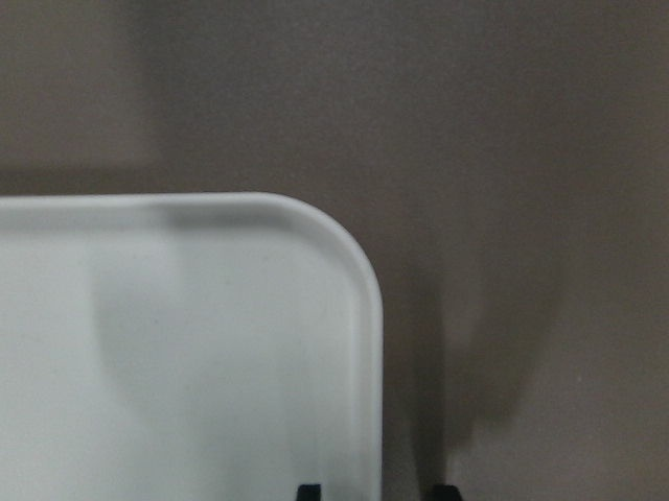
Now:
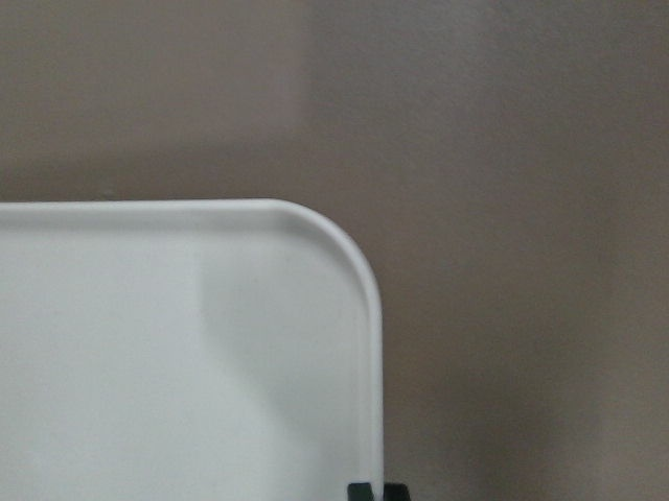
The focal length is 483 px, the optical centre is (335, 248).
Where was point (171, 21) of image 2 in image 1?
out of view
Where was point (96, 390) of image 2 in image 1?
out of view
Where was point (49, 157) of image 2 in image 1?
out of view
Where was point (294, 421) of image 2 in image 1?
out of view
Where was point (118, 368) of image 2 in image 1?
out of view
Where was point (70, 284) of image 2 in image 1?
out of view
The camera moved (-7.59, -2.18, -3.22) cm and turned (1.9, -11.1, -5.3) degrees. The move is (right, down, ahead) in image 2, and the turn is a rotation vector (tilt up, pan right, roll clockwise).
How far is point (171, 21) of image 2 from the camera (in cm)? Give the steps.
Same point in image 1: out of view, so can't triangulate
Depth ≈ 19.2 cm
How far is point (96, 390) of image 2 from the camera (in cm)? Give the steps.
Same point in image 1: out of view, so can't triangulate
Depth ≈ 18.5 cm
